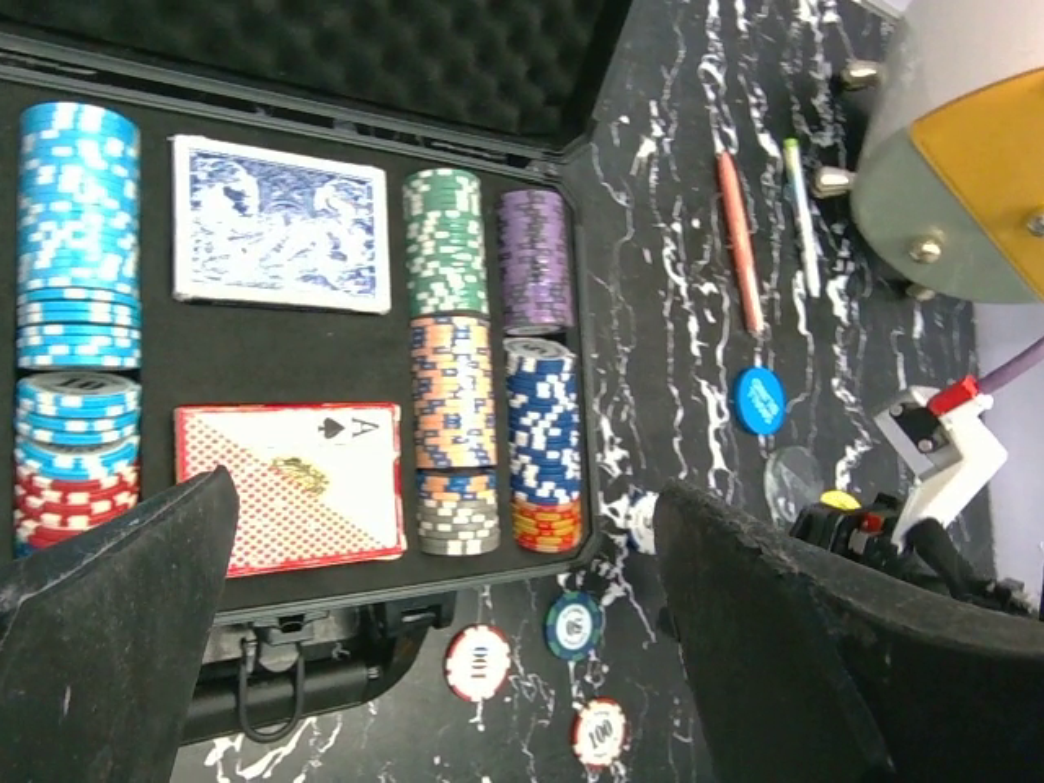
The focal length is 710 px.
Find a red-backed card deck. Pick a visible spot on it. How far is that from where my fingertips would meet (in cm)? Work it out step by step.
Where the fingertips would meet: at (439, 482), depth ≈ 14.9 cm
Red-backed card deck: at (307, 455), depth ≈ 28.4 cm
Forward = object depth - fingertip depth = 28.4 - 14.9 = 13.5 cm
Right of the fingertips ≈ -5.5 cm
Down from the fingertips ≈ 0.6 cm
Distance = √(forward² + right² + down²) = √(13.5² + (-5.5)² + 0.6²) = 14.6 cm
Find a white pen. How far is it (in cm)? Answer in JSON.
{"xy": [791, 145], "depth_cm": 56.3}
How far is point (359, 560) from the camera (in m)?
0.293
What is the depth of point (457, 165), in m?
0.345
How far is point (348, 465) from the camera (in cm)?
29.3
